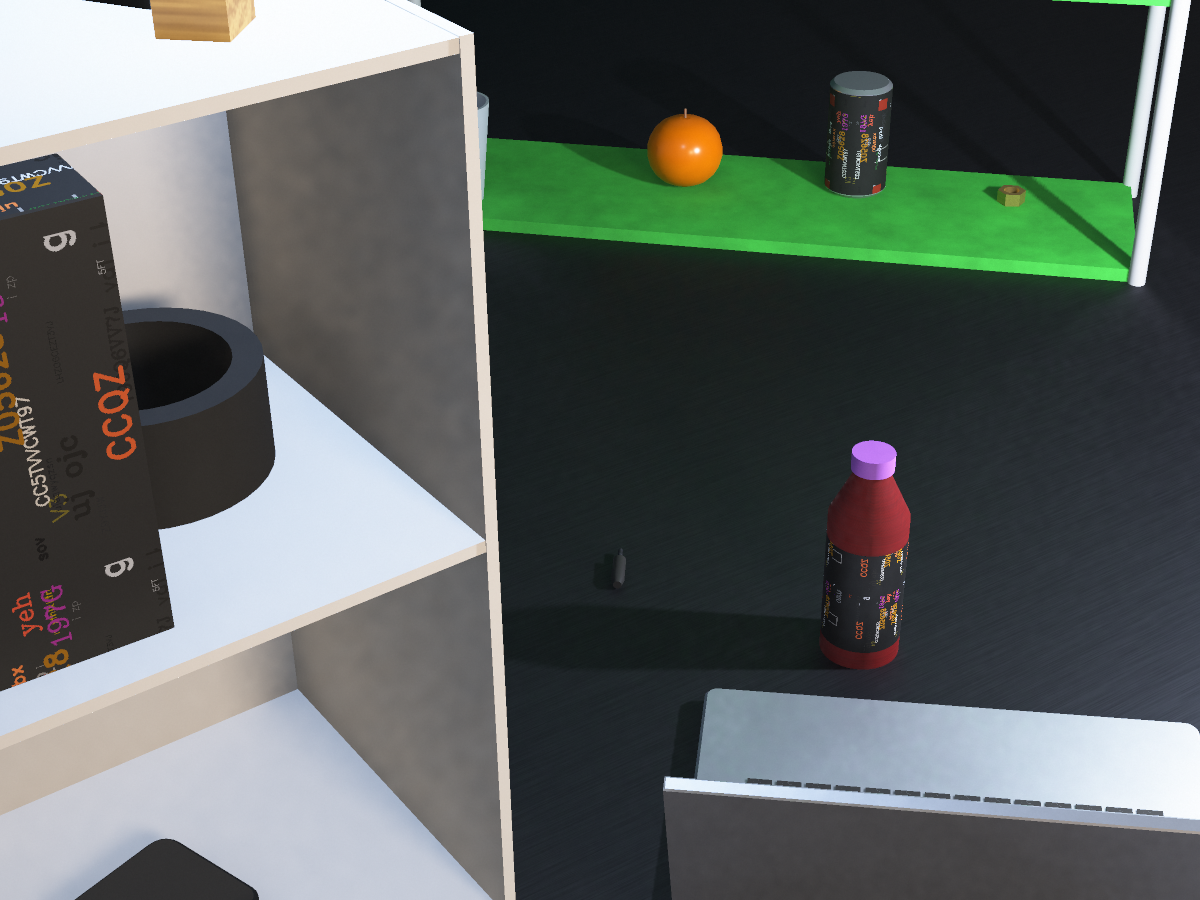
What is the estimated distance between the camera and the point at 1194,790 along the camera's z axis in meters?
1.178

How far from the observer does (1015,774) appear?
1193 millimetres

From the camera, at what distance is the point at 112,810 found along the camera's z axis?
88.7 centimetres

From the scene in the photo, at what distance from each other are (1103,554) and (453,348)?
0.868 meters

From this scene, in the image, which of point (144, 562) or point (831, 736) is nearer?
point (144, 562)

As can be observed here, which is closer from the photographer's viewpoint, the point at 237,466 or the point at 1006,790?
the point at 237,466

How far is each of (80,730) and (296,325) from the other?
0.240 meters

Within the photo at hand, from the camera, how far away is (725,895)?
40.37 inches

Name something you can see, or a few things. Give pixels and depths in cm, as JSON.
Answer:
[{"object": "bottle", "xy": [865, 562], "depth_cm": 125.8}, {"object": "plug", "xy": [618, 569], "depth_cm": 139.7}]

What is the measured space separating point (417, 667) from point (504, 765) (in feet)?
0.218

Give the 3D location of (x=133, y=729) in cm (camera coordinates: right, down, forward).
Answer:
(-23.2, 13.9, 91.0)

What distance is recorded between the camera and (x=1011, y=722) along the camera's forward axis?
1237 millimetres

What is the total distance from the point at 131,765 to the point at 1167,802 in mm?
652

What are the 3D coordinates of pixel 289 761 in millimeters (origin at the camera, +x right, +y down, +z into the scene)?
(-155, 156, 915)

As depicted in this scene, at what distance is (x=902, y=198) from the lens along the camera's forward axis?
6.465ft

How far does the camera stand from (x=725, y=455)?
1554 mm

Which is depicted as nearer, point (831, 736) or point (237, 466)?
point (237, 466)

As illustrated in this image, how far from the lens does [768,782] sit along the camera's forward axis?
118.7 cm
